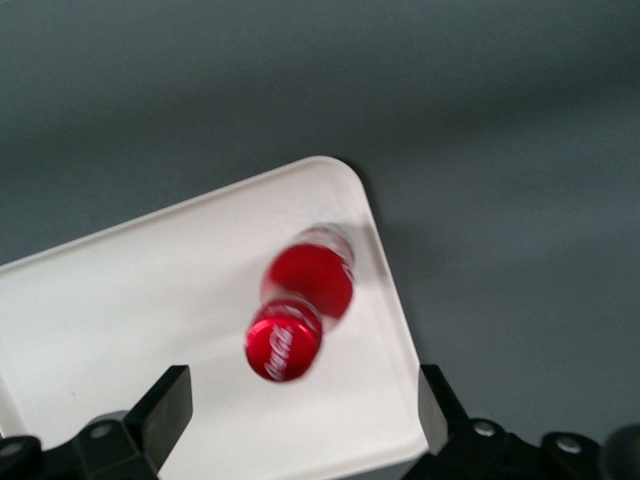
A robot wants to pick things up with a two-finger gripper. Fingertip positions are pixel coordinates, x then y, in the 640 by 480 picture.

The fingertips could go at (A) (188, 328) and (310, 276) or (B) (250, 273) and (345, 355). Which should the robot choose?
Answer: B

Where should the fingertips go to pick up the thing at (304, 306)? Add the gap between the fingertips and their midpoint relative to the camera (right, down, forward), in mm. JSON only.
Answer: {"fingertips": [[238, 304], [343, 341]], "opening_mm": 56, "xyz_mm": [-17, 42, 195]}

